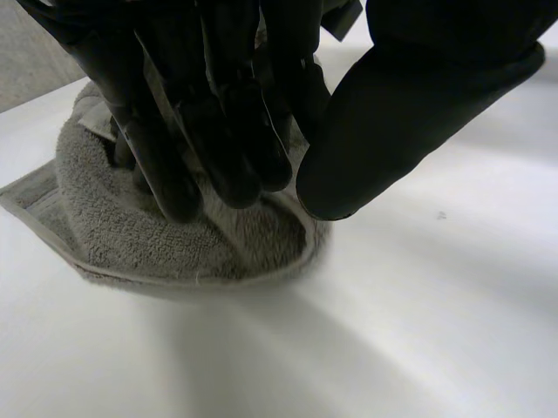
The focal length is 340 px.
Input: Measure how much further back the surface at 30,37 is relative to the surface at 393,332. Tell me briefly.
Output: Just about 0.360 meters.
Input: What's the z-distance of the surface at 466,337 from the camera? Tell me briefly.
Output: Looks like 0.233 meters.
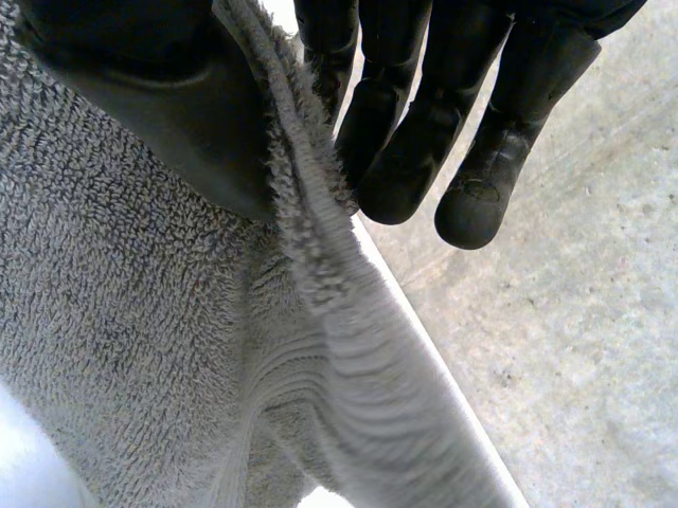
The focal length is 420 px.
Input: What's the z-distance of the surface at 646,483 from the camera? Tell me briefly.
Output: Looks like 0.520 meters.
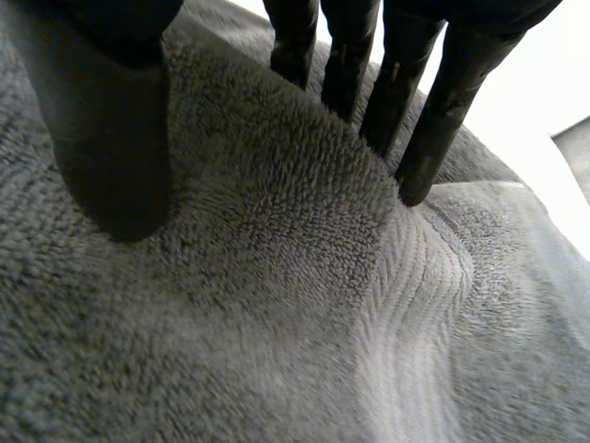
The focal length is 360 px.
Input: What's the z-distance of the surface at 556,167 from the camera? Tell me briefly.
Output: Looks like 0.594 meters.
